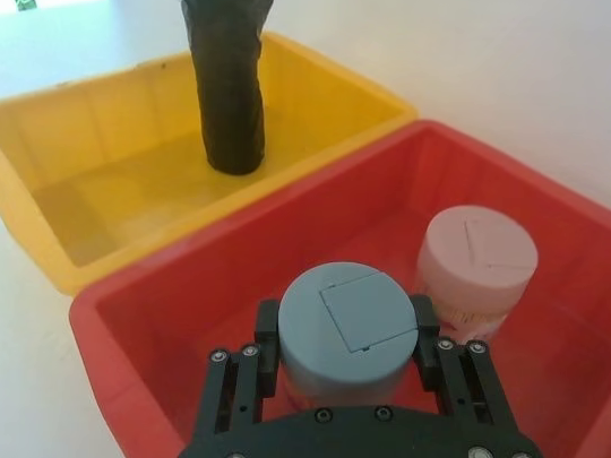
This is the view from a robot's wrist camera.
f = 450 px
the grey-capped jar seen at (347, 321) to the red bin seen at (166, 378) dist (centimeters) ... 12
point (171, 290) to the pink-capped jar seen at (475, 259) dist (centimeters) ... 14
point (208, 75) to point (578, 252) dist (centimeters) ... 25
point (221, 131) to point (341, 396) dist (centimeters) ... 22
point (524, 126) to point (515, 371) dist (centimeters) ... 18
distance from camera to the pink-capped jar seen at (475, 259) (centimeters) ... 19
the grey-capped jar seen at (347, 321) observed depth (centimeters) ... 16
